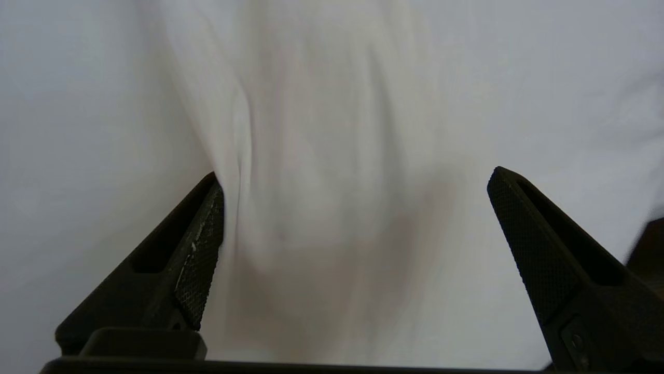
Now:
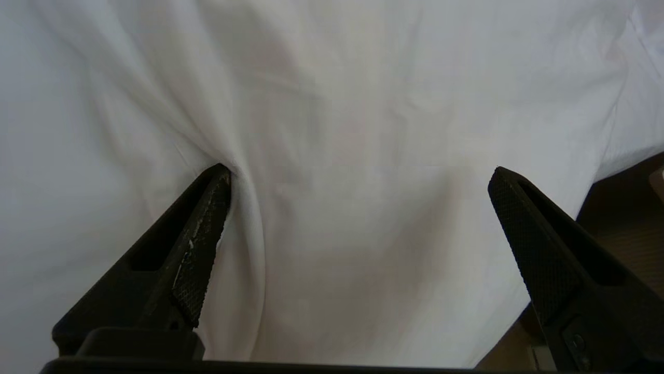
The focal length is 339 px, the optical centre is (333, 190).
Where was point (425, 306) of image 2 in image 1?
[506, 309]
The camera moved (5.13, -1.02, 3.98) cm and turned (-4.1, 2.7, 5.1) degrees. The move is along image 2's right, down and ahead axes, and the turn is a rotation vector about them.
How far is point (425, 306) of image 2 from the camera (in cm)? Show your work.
Same point in image 1: (506, 309)
Lens distortion: small
Without the rotation = (506, 309) rotated by (4.1, -2.7, -5.1) degrees = (491, 266)
Shift in x = 491 - 425 = 66 px
Pixels from centre = 491 - 333 = 158 px
Depth = (focal length * move right - pixels from centre * move ahead) / shift = (339 * 5.13 - 158 * 3.98) / 66 = (1739.07 - 628.84) / 66 = 1110.23 / 66 = 16.8 cm
